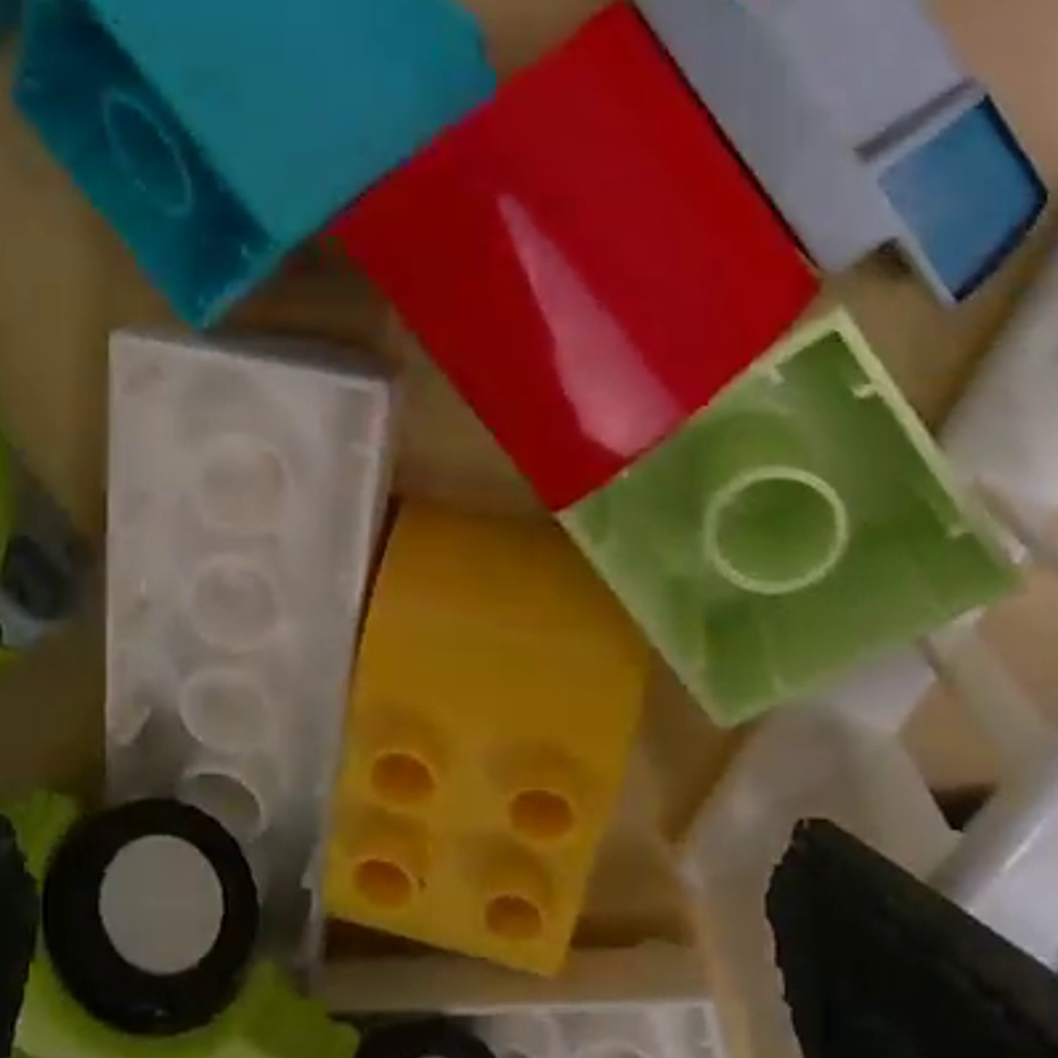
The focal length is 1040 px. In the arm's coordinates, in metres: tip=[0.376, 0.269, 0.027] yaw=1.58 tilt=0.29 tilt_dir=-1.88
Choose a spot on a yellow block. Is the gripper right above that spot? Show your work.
Yellow block: at (491, 730)
Where the gripper would land: (459, 722)
Gap right in the image ≈ 0.004 m
Gap up in the image ≈ -0.001 m
Image right, in the arm's axes = (cos(yaw), sin(yaw)) = (cos(1.58), sin(1.58)) = (-0.009, 1.000)
Image up, in the arm's axes = (-sin(yaw), cos(yaw)) = (-1.000, -0.009)
Move = gap right × image right + gap up × image up = 0.004 × (-0.009, 1.000) + (-0.001) × (-1.000, -0.009) = (0.001, 0.004) m
New position = tip + move = (0.376, 0.269) + (0.001, 0.004) = (0.377, 0.273) m
Distance to move = √(0.001² + 0.004²) = 0.004 m
Lined up (within 0.02 m)? 0.004 < 0.02, so yes
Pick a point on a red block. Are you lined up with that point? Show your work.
Red block: at (582, 250)
Where the gripper would land: (459, 722)
Gap right in the image ≈ 0.011 m
Gap up in the image ≈ 0.054 m
Image right, in the arm's axes = (cos(yaw), sin(yaw)) = (cos(1.58), sin(1.58)) = (-0.009, 1.000)
Image up, in the arm's axes = (-sin(yaw), cos(yaw)) = (-1.000, -0.009)
Move = gap right × image right + gap up × image up = 0.011 × (-0.009, 1.000) + 0.054 × (-1.000, -0.009) = (-0.054, 0.011) m
New position = tip + move = (0.376, 0.269) + (-0.054, 0.011) = (0.322, 0.280) m
Distance to move = √((-0.054)² + 0.011²) = 0.055 m
Lined up (within 0.02 m)? 0.055 ≥ 0.02, so no
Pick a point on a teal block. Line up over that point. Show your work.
Teal block: at (247, 64)
Where the gripper would land: (459, 722)
Gap right in the image ≈ -0.016 m
Gap up in the image ≈ 0.069 m
Image right, in the arm's axes = (cos(yaw), sin(yaw)) = (cos(1.58), sin(1.58)) = (-0.009, 1.000)
Image up, in the arm's axes = (-sin(yaw), cos(yaw)) = (-1.000, -0.009)
Move = gap right × image right + gap up × image up = -0.016 × (-0.009, 1.000) + 0.069 × (-1.000, -0.009) = (-0.069, -0.017) m
New position = tip + move = (0.376, 0.269) + (-0.069, -0.017) = (0.307, 0.252) m
Distance to move = √((-0.069)² + (-0.017)²) = 0.071 m
Lined up before the move (within 0.02 m)? 0.071 ≥ 0.02, so no
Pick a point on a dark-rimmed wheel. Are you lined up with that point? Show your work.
Dark-rimmed wheel: at (147, 916)
Where the gripper would land: (459, 722)
Gap right in the image ≈ -0.036 m
Gap up in the image ≈ -0.027 m
Image right, in the arm's axes = (cos(yaw), sin(yaw)) = (cos(1.58), sin(1.58)) = (-0.009, 1.000)
Image up, in the arm's axes = (-sin(yaw), cos(yaw)) = (-1.000, -0.009)
Move = gap right × image right + gap up × image up = -0.036 × (-0.009, 1.000) + (-0.027) × (-1.000, -0.009) = (0.027, -0.036) m
New position = tip + move = (0.376, 0.269) + (0.027, -0.036) = (0.403, 0.233) m
Distance to move = √(0.027² + (-0.036)²) = 0.045 m
Lined up (within 0.02 m)? 0.045 ≥ 0.02, so no
